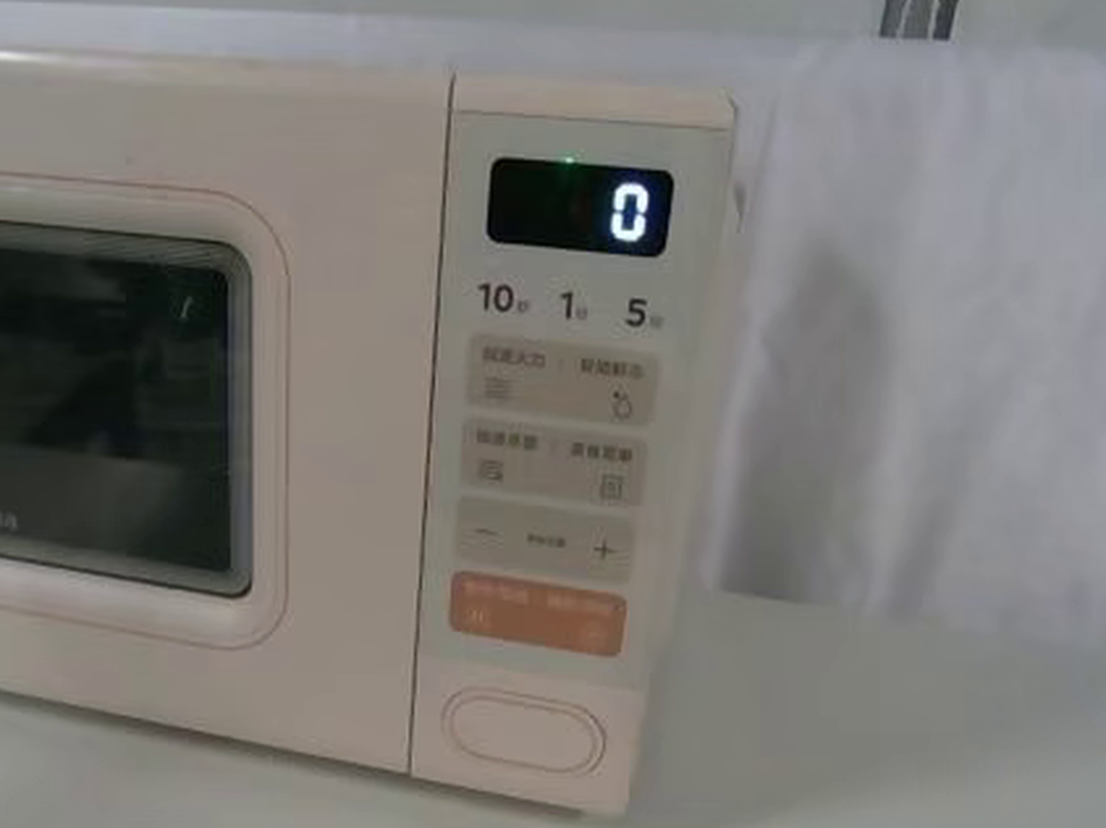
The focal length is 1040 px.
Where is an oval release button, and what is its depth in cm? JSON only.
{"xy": [541, 732], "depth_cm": 36.5}
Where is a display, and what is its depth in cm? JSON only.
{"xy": [562, 205], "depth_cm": 29.9}
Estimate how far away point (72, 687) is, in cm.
41.1
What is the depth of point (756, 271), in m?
0.614
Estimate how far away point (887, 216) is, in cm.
58.7
